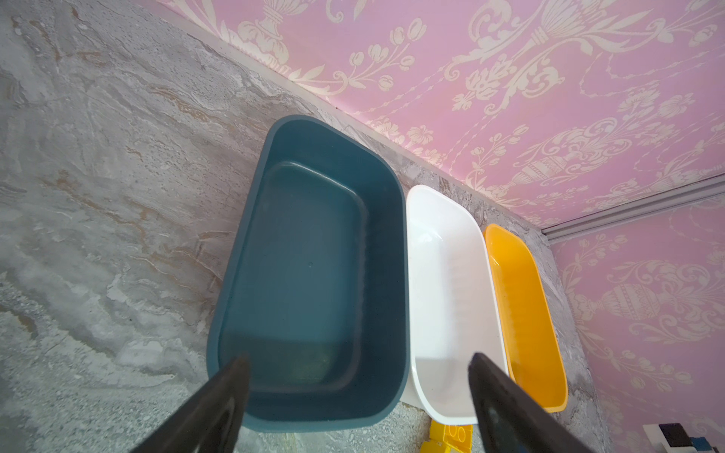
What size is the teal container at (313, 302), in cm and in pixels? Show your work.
Physical size ≈ 24.1 cm
Edge pixels: (308, 117), (308, 431)
Apparent size = 431 − 117 = 314 px
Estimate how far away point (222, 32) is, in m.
0.321
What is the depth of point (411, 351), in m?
0.232
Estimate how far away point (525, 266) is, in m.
0.469
